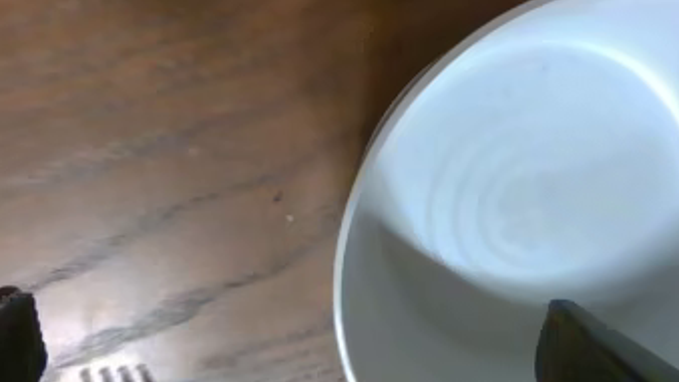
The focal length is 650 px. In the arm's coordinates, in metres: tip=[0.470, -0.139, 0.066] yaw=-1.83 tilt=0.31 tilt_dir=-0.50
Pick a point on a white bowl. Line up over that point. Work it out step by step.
White bowl: pixel (643, 159)
Spot straight below the gripper: (258, 204)
Gap right in the picture ≈ 0.103 m
Gap up in the picture ≈ 0.012 m
Picture right, in the arm's axes = (cos(yaw), sin(yaw)) = (cos(-1.83), sin(-1.83)) = (-0.256, -0.967)
Picture up, in the arm's axes = (-sin(yaw), cos(yaw)) = (0.967, -0.256)
Move = gap right · picture right + gap up · picture up = 0.103 · (-0.256, -0.967) + 0.012 · (0.967, -0.256) = (-0.015, -0.103) m
Goal = tip + move = (0.470, -0.139) + (-0.015, -0.103) = (0.455, -0.242) m
Distance to move = √((-0.015)² + (-0.103)²) = 0.104 m
Lined up before the move (within 0.02 m)? 0.104 ≥ 0.02, so no
